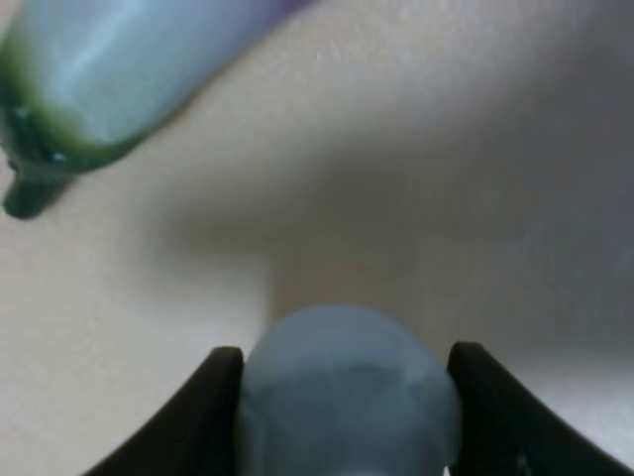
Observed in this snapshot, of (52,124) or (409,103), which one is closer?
(52,124)

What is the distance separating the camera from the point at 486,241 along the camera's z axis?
137 millimetres

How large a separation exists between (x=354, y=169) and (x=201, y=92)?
0.04 metres

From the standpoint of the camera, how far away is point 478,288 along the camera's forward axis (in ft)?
0.46

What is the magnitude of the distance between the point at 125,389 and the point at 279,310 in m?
0.04

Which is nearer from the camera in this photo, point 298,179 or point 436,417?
point 436,417

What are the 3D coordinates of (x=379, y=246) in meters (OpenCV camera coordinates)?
(0.015, 0.003, 0.139)

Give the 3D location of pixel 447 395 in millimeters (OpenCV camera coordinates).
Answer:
(22, 27, 103)

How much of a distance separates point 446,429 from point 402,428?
1.1 centimetres

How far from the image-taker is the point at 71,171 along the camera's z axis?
113 mm

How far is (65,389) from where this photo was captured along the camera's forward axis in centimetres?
15.1

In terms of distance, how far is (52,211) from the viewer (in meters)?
0.14

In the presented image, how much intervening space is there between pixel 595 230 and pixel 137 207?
10.4 centimetres

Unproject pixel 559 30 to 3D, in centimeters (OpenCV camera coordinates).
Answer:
(5.1, -4.3, 12.7)

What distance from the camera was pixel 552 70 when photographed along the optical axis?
0.422 ft

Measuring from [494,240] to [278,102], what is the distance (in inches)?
2.27

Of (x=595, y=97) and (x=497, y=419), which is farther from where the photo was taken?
(x=595, y=97)

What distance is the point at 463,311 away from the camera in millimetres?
142

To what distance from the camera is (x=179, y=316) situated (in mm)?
145

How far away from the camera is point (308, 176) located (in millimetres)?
136

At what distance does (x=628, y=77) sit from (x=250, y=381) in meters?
0.10
